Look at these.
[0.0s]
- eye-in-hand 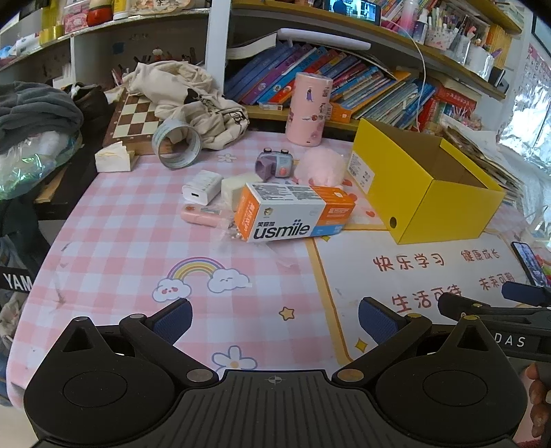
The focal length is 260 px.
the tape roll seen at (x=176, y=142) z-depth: 17.8in.
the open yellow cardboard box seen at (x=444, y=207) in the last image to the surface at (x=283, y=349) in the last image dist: 11.8in.
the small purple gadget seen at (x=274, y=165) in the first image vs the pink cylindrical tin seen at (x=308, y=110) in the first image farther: The pink cylindrical tin.
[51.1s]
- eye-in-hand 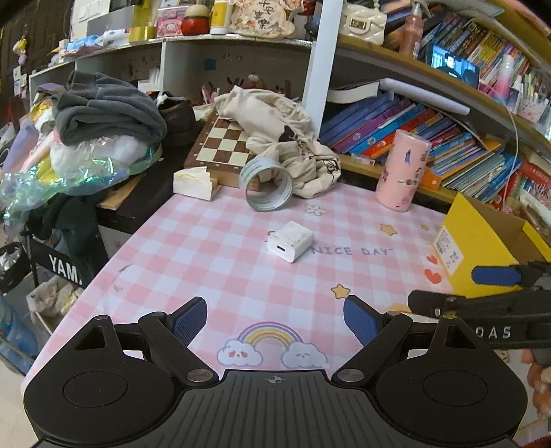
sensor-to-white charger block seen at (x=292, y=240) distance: 13.2in.
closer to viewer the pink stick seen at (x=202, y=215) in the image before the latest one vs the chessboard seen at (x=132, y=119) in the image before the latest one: The pink stick.
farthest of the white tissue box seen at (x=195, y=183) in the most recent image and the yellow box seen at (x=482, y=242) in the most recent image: The white tissue box.
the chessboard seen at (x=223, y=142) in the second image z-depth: 18.7in.
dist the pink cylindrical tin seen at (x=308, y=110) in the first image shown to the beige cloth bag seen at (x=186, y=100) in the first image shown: 10.2in.
